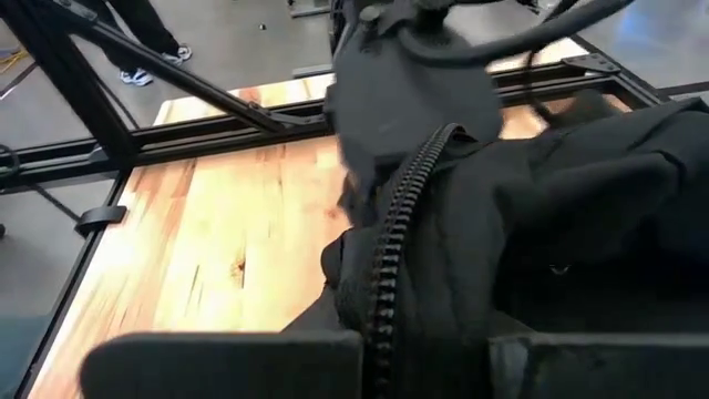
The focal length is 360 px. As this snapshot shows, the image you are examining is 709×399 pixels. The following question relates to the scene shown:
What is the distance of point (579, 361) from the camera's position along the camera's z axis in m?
0.034

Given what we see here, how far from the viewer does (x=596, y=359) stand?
34mm

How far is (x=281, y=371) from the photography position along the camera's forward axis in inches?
1.35

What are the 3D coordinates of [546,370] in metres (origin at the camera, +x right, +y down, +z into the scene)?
(0.019, 0.017, 0.035)

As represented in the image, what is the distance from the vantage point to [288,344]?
35 millimetres

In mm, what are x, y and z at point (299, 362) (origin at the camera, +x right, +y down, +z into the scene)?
(-5, 16, 34)

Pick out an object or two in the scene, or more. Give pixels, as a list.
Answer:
- coarse-toothed black zipper track (393, 238)

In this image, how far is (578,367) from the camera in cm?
3.4

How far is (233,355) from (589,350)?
3.5 cm

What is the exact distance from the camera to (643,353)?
0.113 ft

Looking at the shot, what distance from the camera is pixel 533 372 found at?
0.118ft

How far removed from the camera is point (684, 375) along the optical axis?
1.37 inches
